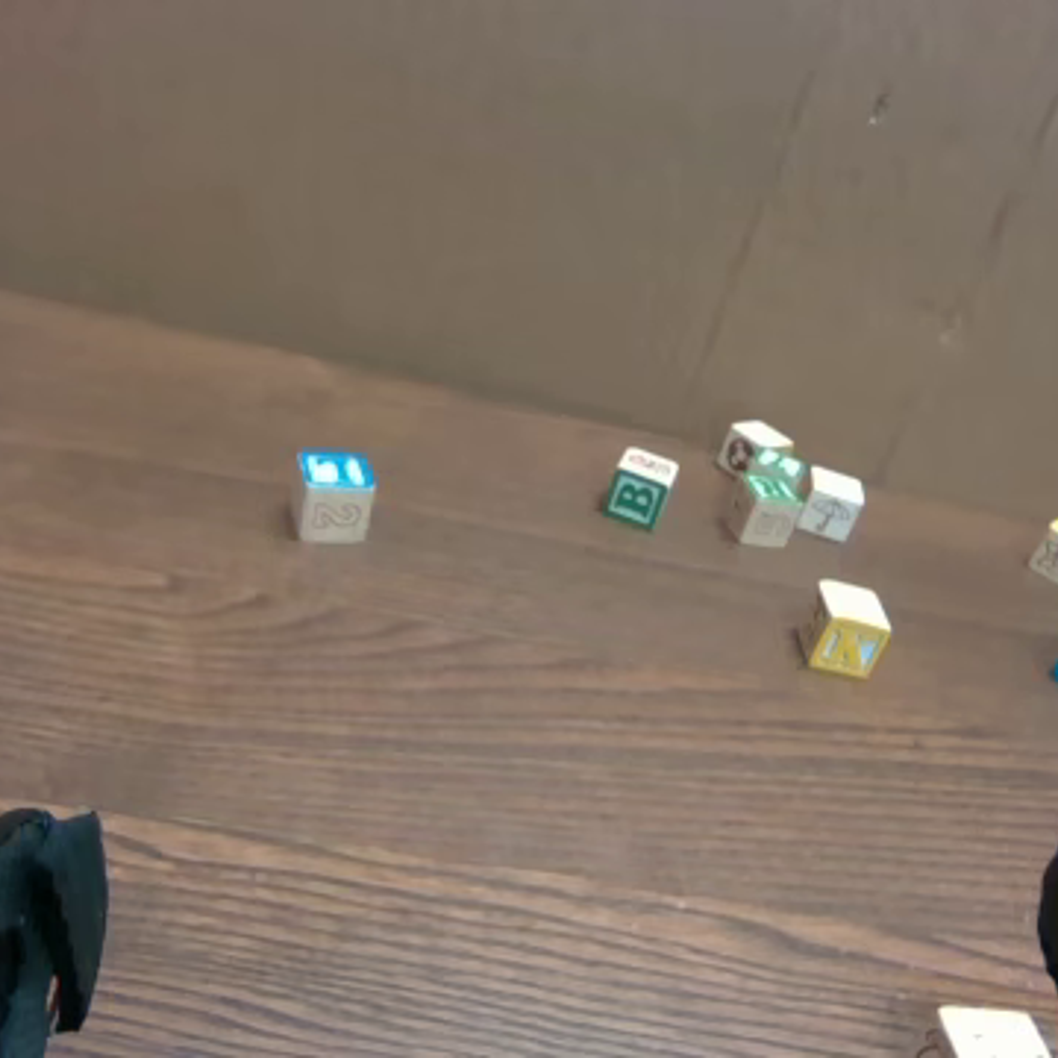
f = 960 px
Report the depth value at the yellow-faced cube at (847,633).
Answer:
Maybe 44 cm.
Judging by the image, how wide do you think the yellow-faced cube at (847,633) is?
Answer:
3 cm wide.
